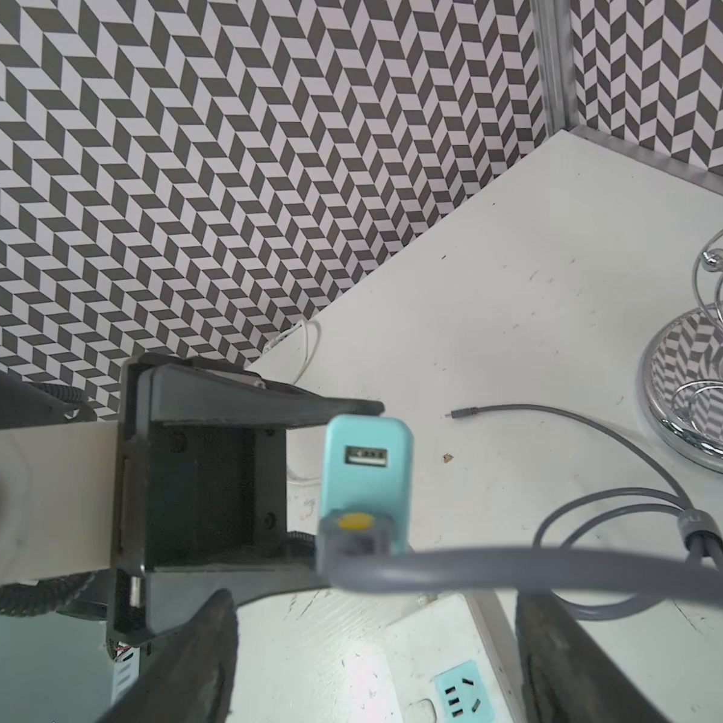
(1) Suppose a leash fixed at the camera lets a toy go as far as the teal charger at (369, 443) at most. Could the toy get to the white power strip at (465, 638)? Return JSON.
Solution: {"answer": "yes"}
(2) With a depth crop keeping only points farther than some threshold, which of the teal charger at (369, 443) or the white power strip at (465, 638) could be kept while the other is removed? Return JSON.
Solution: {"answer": "the teal charger"}
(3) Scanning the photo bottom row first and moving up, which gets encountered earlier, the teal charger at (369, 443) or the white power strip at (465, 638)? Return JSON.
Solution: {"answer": "the white power strip"}
